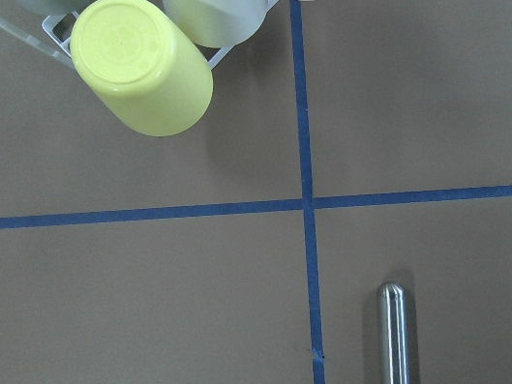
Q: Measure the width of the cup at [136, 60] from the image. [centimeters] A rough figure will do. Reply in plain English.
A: Approximately 6 cm.
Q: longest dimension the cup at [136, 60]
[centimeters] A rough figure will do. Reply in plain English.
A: That's around 9 cm.
